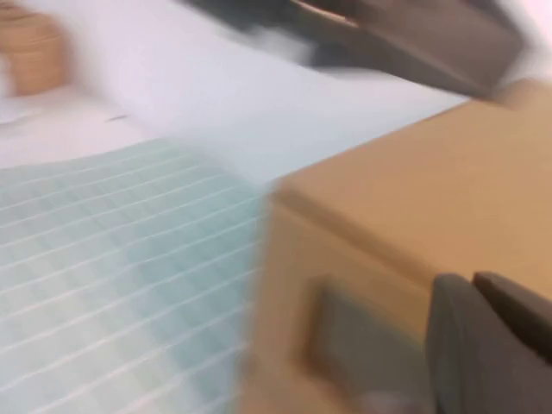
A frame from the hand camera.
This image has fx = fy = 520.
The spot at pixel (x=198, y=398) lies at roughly forty-eight centimetres from the camera.
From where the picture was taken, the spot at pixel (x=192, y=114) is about eighty-seven centimetres away.
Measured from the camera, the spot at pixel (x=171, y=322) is fifty-six centimetres away.
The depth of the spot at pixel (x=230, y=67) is seventy-eight centimetres.
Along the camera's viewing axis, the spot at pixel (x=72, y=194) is seventy-eight centimetres out.
